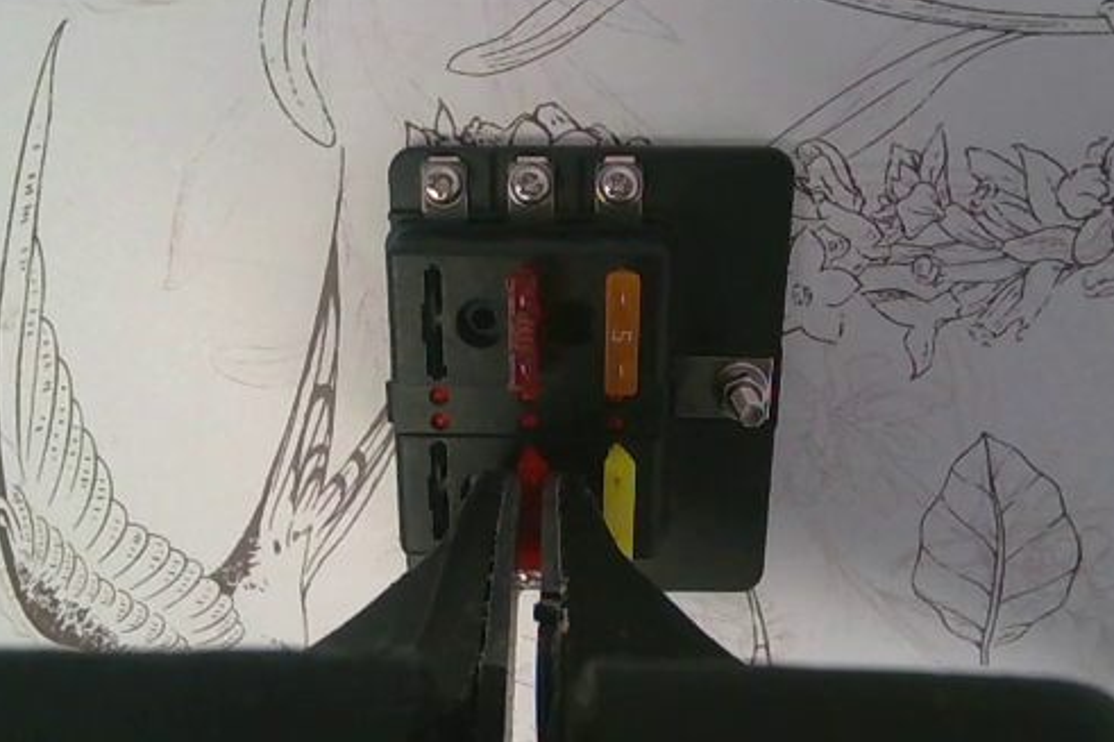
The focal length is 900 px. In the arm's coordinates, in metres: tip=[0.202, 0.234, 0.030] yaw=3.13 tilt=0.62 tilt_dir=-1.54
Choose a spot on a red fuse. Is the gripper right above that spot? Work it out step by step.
Red fuse: at (534, 488)
Where the gripper would land: (516, 445)
Error right in the image ≈ 0.005 m
Error up in the image ≈ 0.006 m (measured in the arm's xy plane; from this camera angle, the point appears below the landing spot)
Image right, in the arm's axes = (cos(yaw), sin(yaw)) = (cos(3.13), sin(3.13)) = (-1.000, 0.012)
Image up, in the arm's axes = (-sin(yaw), cos(yaw)) = (-0.012, -1.000)
Move = error right * image right + error up * image up = 0.005 * (-1.000, 0.012) + 0.006 * (-0.012, -1.000) = (-0.005, -0.006) m
New position = tip + move = (0.202, 0.234) + (-0.005, -0.006) = (0.197, 0.228) m
Distance to move = sqrt((-0.005)^2 + (-0.006)^2) = 0.008 m
Lined up (within 0.02 m)? 0.008 < 0.02, so yes
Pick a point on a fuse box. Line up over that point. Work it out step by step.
Fuse box: at (715, 325)
Where the gripper would land: (516, 445)
Error right in the image ≈ 0.037 m
Error up in the image ≈ 0.025 m
Image right, in the arm's axes = (cos(yaw), sin(yaw)) = (cos(3.13), sin(3.13)) = (-1.000, 0.012)
Image up, in the arm's axes = (-sin(yaw), cos(yaw)) = (-0.012, -1.000)
Move = error right * image right + error up * image up = 0.037 * (-1.000, 0.012) + 0.025 * (-0.012, -1.000) = (-0.037, -0.025) m
New position = tip + move = (0.202, 0.234) + (-0.037, -0.025) = (0.165, 0.209) m
Distance to move = sqrt((-0.037)^2 + (-0.025)^2) = 0.045 m
Lined up to begin with (within 0.02 m)? 0.045 >= 0.02, so no
